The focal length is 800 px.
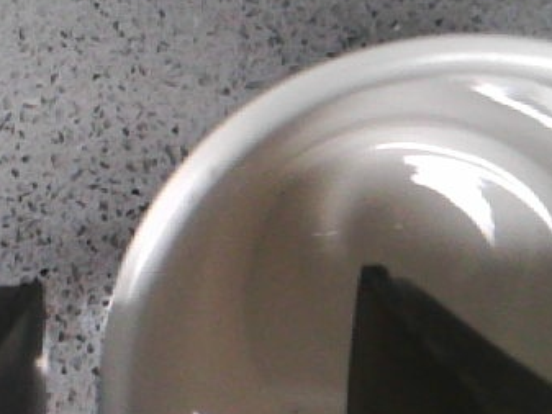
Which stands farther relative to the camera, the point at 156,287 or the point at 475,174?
the point at 475,174

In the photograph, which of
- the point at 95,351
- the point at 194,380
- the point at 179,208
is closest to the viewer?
the point at 179,208

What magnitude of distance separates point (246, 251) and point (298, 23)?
55mm

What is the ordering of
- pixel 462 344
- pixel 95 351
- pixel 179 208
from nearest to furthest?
pixel 462 344, pixel 179 208, pixel 95 351

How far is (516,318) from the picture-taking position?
0.188 meters

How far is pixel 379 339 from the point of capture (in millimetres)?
112

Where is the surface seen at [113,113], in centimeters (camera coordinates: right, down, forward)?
(-4.0, -2.3, 19.4)

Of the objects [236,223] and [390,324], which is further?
[236,223]

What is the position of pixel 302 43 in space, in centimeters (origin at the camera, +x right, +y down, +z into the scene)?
(0.6, -3.9, 19.0)

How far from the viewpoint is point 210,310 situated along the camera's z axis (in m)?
0.179

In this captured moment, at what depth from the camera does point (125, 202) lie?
195 millimetres

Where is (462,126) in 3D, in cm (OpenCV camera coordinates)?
(4.0, -1.7, 17.7)

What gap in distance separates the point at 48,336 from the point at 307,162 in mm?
77

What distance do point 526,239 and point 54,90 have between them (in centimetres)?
11.6

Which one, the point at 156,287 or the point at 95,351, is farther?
the point at 95,351

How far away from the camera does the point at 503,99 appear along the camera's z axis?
159mm

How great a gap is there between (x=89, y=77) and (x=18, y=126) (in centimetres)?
2.2

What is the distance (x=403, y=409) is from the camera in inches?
4.09

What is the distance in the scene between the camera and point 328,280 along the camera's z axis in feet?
0.627

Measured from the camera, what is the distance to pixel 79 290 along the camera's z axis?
19.7 cm

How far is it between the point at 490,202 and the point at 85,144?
0.096 m

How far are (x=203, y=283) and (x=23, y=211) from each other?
0.054 metres

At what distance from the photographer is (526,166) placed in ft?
0.585
